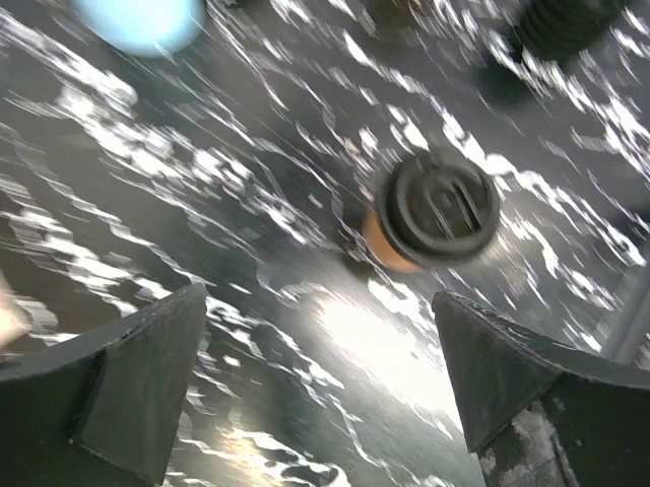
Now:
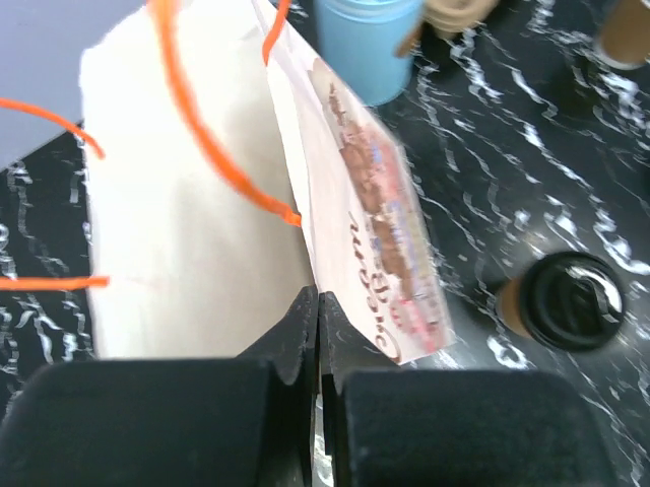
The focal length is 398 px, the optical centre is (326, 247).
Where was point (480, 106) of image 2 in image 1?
[292, 30]
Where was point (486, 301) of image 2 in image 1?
[357, 245]
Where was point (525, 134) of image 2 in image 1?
[348, 52]
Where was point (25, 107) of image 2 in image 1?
out of view
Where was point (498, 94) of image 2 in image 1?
[308, 15]
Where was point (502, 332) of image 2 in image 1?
[382, 273]
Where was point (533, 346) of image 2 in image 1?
[419, 278]
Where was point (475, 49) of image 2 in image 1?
out of view
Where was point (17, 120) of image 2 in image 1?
out of view
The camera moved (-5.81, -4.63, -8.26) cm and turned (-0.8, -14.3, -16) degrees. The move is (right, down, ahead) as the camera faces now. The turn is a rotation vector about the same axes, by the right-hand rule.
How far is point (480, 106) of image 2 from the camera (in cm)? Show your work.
Same point in image 1: (292, 30)
Lens distortion: small
With the camera's turn undone = (292, 30) rotated by (0.8, 14.3, 16) degrees = (456, 29)
Shift in y = 29 − 106 = -77 px
Pixels from centre = 29 − 247 = -218 px
Depth = (focal length × move down − pixels from centre × move ahead) ÷ shift = (398 × (-4.63) − (-218) × (-8.26)) ÷ (-77) = (-1842.74 − 1800.68) ÷ (-77) = -3643.42 ÷ (-77) = 47.3 cm
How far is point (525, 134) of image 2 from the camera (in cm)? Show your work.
Same point in image 1: (348, 52)
Lens distortion: small
With the camera's turn undone = (348, 52) rotated by (0.8, 14.3, 16) degrees = (510, 61)
Shift in y = 61 − 134 = -73 px
Pixels from centre = 61 − 247 = -186 px
Depth = (focal length × move down − pixels from centre × move ahead) ÷ shift = (398 × (-4.63) − (-186) × (-8.26)) ÷ (-73) = (-1842.74 − 1536.36) ÷ (-73) = -3379.1 ÷ (-73) = 46.3 cm
